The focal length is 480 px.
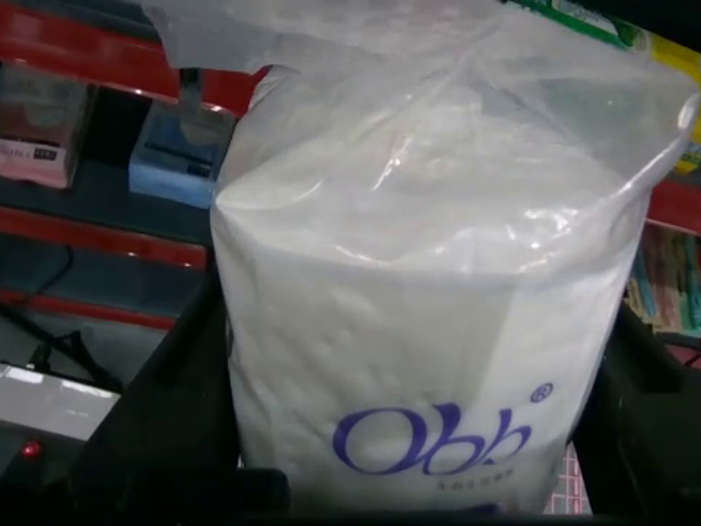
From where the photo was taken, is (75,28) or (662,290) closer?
(75,28)

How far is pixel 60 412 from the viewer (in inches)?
36.50

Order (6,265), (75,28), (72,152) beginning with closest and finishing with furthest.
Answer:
(75,28) < (72,152) < (6,265)

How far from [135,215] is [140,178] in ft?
0.180

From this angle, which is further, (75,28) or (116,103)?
(116,103)

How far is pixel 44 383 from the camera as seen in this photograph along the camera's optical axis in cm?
95.6

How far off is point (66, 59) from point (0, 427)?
2.596ft

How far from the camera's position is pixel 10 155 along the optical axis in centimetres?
66.0

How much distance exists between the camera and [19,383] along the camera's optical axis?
93.9cm

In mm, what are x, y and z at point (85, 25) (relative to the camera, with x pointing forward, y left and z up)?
(308, 168, 152)

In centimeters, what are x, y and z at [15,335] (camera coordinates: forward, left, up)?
(103.5, 71.5, -15.5)

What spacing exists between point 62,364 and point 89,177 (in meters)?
0.546

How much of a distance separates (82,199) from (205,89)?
18.31 inches

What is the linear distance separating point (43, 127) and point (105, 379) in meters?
0.603

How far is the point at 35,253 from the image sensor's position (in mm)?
1045

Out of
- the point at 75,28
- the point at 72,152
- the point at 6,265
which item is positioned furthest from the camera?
the point at 6,265

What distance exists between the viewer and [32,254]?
1.044 meters

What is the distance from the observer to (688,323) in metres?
0.830

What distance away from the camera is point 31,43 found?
316 millimetres

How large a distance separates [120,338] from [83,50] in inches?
35.58

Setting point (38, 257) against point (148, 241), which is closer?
point (148, 241)

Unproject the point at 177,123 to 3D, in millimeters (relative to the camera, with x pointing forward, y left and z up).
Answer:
(719, 256, 208)

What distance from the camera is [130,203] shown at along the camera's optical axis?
0.714 metres
